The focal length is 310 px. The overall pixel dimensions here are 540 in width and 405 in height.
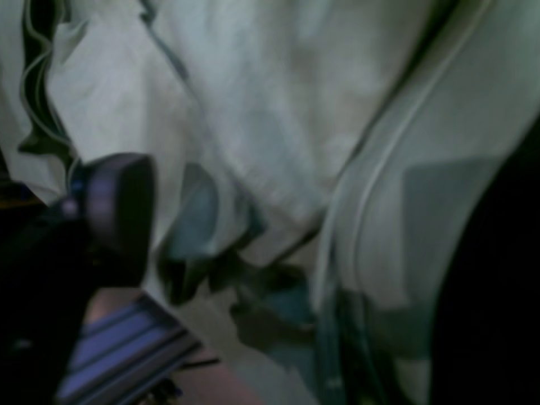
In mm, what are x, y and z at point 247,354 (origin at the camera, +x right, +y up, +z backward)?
(-12, -78, -157)

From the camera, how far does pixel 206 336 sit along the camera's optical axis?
175mm

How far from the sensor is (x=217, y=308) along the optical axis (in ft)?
0.532

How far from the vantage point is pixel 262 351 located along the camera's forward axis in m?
0.149

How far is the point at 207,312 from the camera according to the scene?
0.169m

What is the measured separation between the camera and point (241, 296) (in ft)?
0.482

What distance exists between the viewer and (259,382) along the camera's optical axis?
157 mm

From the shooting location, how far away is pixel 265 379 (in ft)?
0.503

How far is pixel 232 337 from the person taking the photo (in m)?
0.161

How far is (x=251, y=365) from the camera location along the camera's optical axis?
158 millimetres
